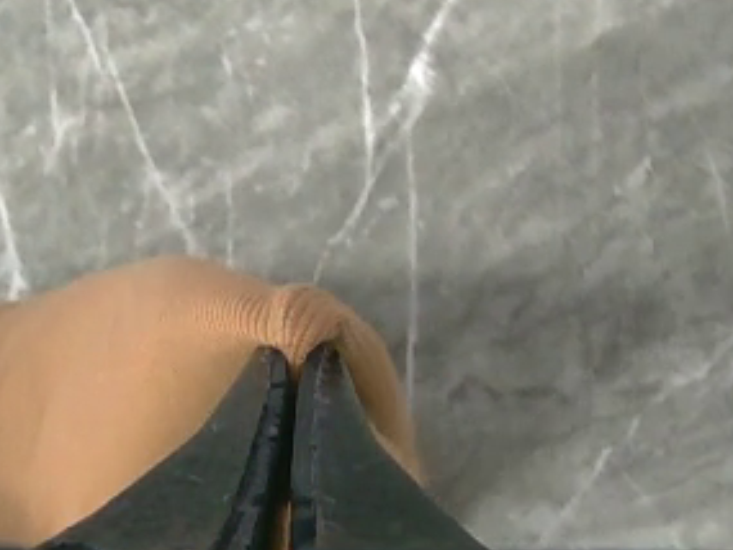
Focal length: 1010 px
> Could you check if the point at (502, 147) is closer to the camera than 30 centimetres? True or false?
False
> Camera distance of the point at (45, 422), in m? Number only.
0.376
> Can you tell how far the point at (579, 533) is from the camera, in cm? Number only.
37.4
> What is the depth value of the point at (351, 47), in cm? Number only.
44.1
